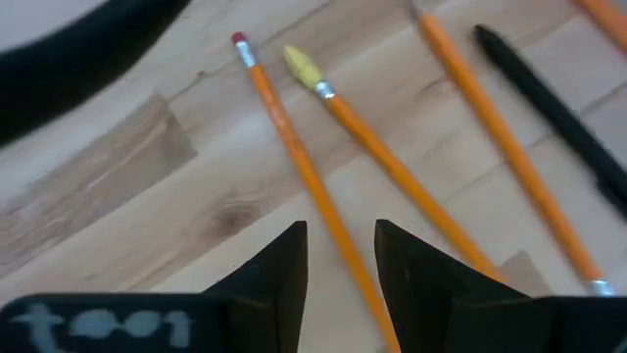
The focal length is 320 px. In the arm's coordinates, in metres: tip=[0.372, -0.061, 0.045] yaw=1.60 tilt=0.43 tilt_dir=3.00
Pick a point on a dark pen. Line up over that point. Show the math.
Dark pen: pixel (605, 168)
Going straight down, the gripper lands at: (328, 224)
Offset right in the image ≈ 0.142 m
Offset up in the image ≈ 0.029 m
Image right, in the arm's axes = (cos(yaw), sin(yaw)) = (cos(1.60), sin(1.60)) = (-0.029, 1.000)
Image up, in the arm's axes = (-sin(yaw), cos(yaw)) = (-1.000, -0.029)
Move = offset right · image right + offset up · image up = 0.142 · (-0.029, 1.000) + 0.029 · (-1.000, -0.029) = (-0.033, 0.141) m
New position = tip + move = (0.372, -0.061) + (-0.033, 0.141) = (0.339, 0.080) m
Distance to move = √((-0.033)² + 0.141²) = 0.145 m
Lined up before the move (within 0.02 m)? 0.145 ≥ 0.02, so no
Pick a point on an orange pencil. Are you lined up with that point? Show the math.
Orange pencil: pixel (277, 113)
Going straight down, the gripper lands at: (328, 224)
Offset right in the image ≈ -0.026 m
Offset up in the image ≈ 0.058 m
Image right, in the arm's axes = (cos(yaw), sin(yaw)) = (cos(1.60), sin(1.60)) = (-0.029, 1.000)
Image up, in the arm's axes = (-sin(yaw), cos(yaw)) = (-1.000, -0.029)
Move = offset right · image right + offset up · image up = -0.026 · (-0.029, 1.000) + 0.058 · (-1.000, -0.029) = (-0.057, -0.028) m
New position = tip + move = (0.372, -0.061) + (-0.057, -0.028) = (0.315, -0.089) m
Distance to move = √((-0.057)² + (-0.028)²) = 0.064 m
Lined up (within 0.02 m)? 0.064 ≥ 0.02, so no
